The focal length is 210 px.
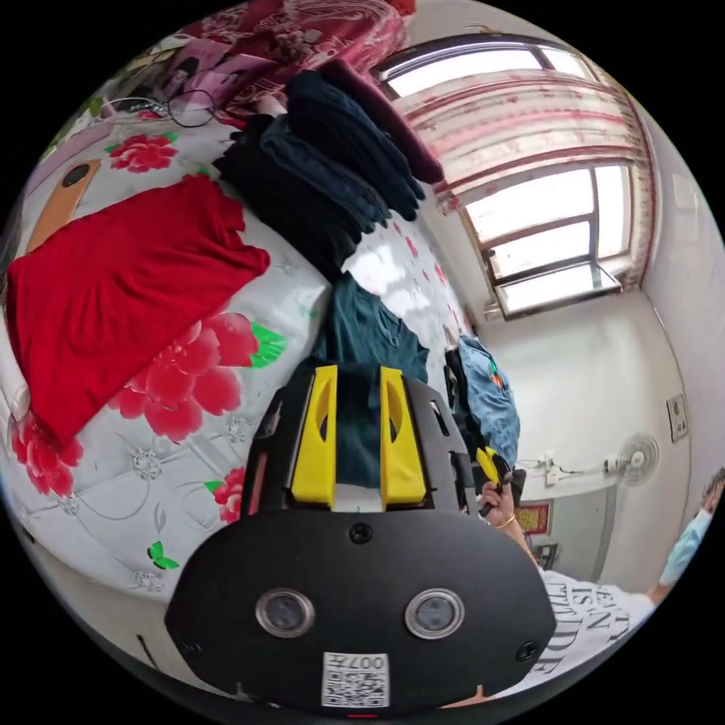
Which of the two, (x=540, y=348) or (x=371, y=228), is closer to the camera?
(x=371, y=228)

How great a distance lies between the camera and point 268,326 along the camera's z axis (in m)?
0.306

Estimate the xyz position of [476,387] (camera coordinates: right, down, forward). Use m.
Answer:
(0.572, 0.098, 1.004)

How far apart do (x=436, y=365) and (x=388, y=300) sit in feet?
1.320

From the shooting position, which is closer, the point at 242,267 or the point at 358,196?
the point at 242,267

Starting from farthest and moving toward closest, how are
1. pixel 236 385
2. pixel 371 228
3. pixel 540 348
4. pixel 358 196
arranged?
pixel 540 348, pixel 371 228, pixel 358 196, pixel 236 385

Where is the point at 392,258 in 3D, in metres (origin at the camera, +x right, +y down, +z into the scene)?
(0.114, -0.459, 0.817)

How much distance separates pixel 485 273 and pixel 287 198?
2231mm

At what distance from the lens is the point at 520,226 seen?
59.78 inches

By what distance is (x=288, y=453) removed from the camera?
0.071m

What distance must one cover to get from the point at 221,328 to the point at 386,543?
297mm

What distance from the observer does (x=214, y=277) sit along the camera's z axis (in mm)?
223

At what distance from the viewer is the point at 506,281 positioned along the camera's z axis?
2.106m

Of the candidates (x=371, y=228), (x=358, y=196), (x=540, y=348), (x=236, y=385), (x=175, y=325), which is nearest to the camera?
(x=175, y=325)

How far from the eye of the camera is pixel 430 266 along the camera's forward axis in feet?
4.479

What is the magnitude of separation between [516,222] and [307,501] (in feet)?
8.478

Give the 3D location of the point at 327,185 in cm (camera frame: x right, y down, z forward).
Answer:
(-7.3, -35.3, 31.6)

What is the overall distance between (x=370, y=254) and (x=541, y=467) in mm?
2520

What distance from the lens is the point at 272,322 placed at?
0.312 metres

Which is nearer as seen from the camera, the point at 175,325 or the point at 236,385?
the point at 175,325

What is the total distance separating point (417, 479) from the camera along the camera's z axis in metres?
0.066

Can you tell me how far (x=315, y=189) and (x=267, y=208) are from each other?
0.098 m

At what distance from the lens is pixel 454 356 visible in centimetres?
106.9
